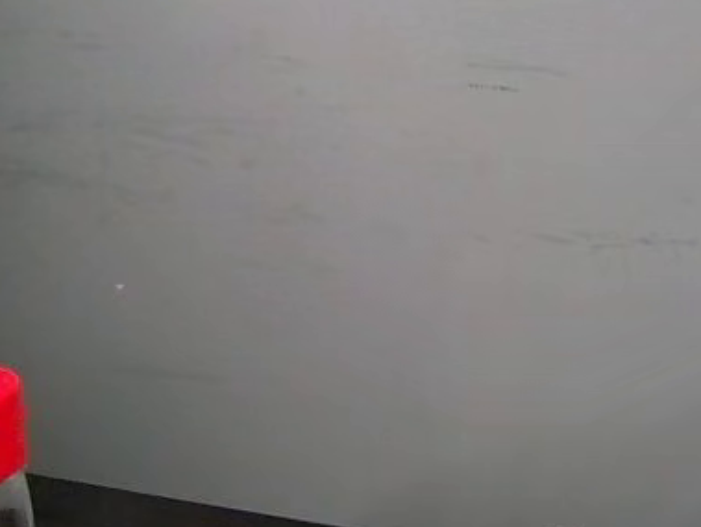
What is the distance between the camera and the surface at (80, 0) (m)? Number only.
0.695

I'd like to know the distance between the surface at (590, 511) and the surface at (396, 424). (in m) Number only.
0.217

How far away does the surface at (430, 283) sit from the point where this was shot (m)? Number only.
0.705

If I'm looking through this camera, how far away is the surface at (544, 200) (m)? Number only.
0.672

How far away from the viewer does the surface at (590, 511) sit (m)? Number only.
0.733

